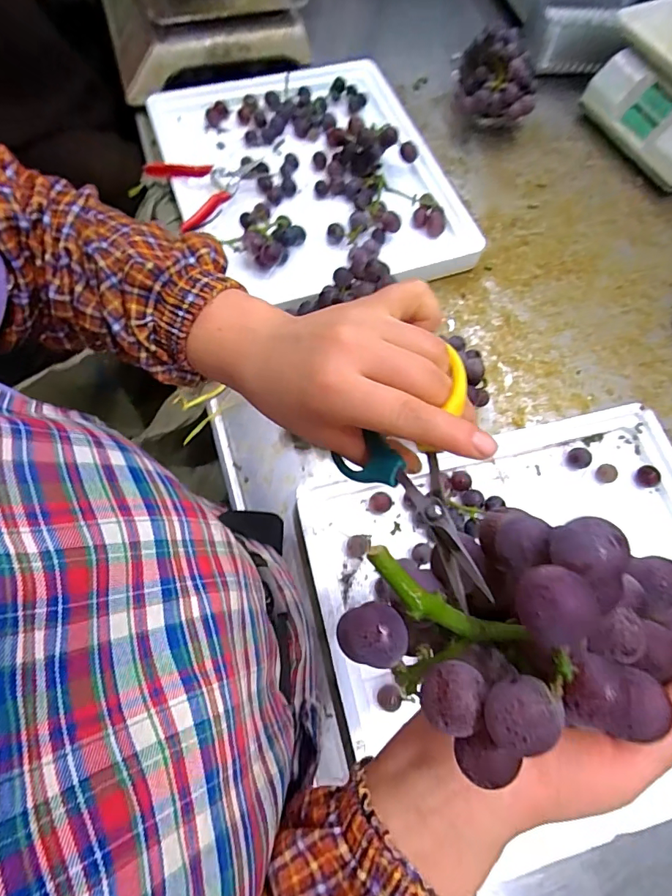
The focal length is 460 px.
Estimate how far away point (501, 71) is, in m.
0.713
